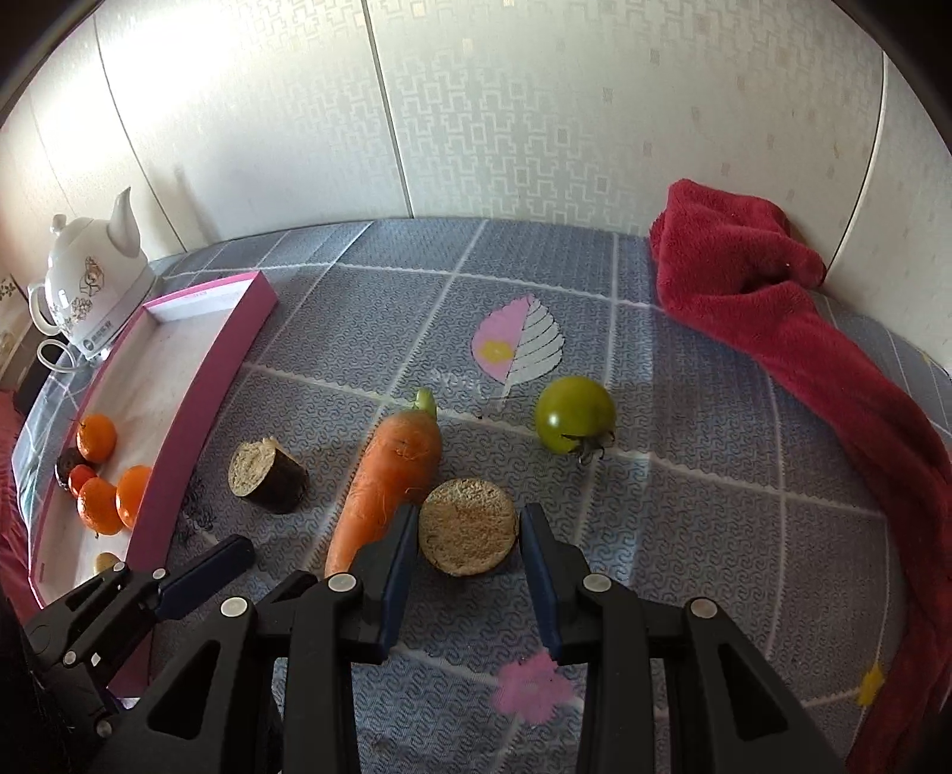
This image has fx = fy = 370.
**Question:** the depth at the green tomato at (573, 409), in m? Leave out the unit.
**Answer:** 0.133

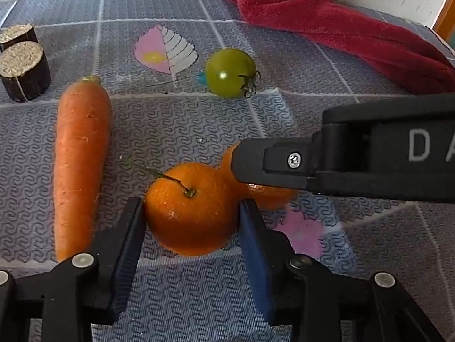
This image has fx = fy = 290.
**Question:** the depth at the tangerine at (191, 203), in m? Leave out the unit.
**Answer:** 0.106

